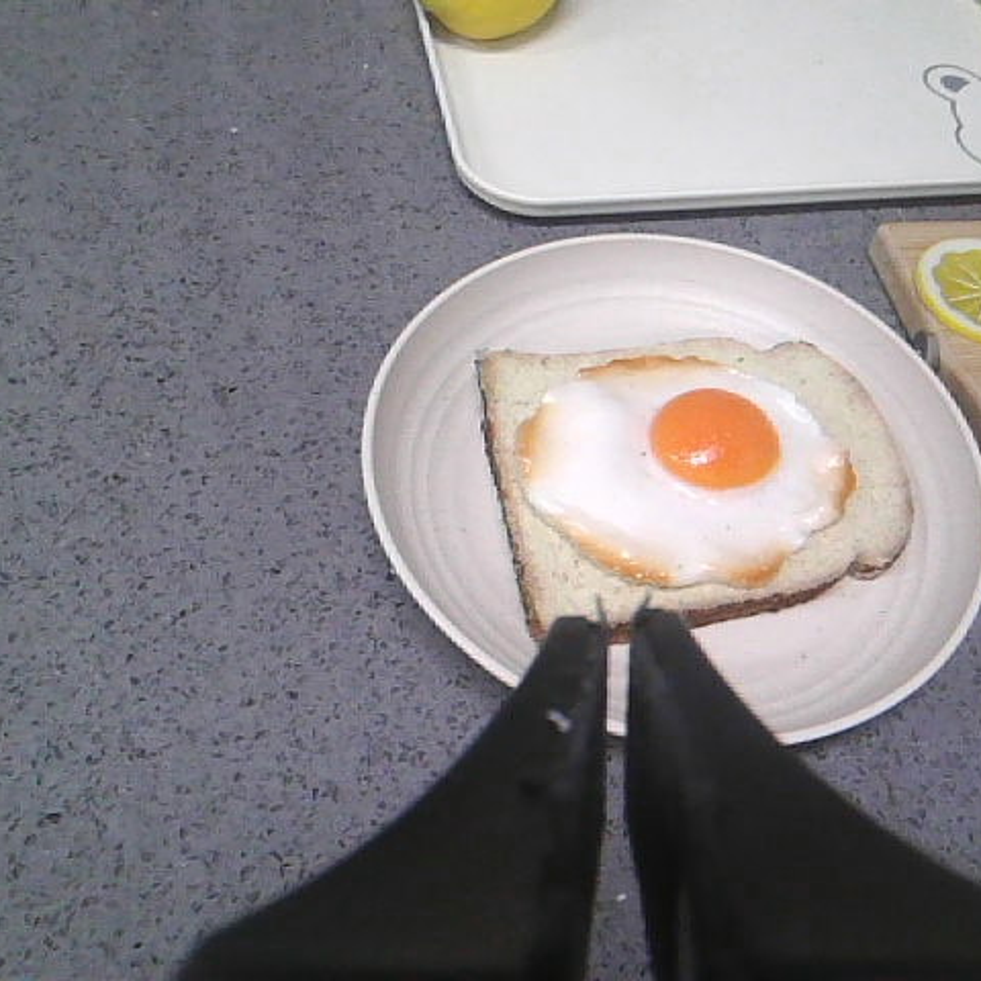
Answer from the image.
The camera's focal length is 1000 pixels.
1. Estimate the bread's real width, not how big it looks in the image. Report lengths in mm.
Approx. 135 mm.
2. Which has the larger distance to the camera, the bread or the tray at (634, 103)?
The tray.
